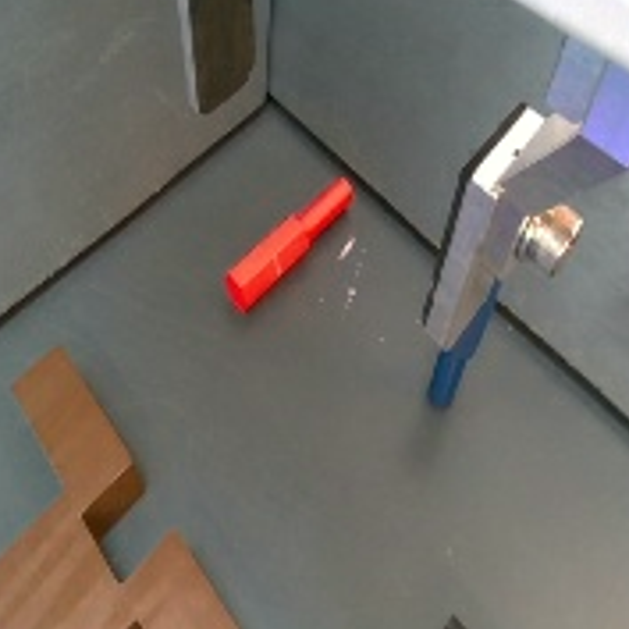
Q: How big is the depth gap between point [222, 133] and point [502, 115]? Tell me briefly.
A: With point [502, 115] set to zero depth, point [222, 133] sits at 61 mm.
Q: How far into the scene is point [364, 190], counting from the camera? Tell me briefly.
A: Point [364, 190] has a depth from the camera of 401 mm.
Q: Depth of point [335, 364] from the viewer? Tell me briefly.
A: Point [335, 364] lies at roughly 337 mm from the camera.
